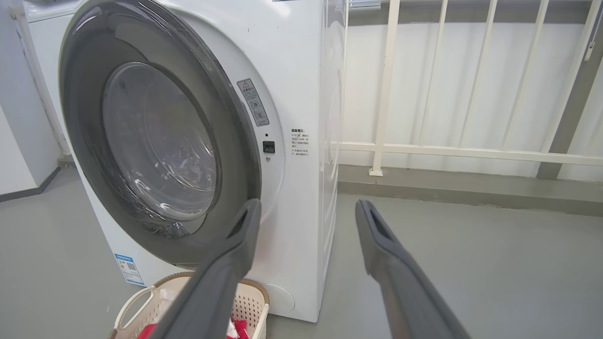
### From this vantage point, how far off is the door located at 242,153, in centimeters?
It's 37.7 centimeters away.

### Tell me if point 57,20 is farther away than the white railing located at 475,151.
no

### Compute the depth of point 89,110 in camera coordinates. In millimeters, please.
Estimated at 492 millimeters.

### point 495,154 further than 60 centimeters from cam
yes

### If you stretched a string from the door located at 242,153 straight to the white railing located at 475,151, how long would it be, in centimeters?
I get 134.5 centimeters.

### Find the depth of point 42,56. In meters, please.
About 0.500 meters from the camera.

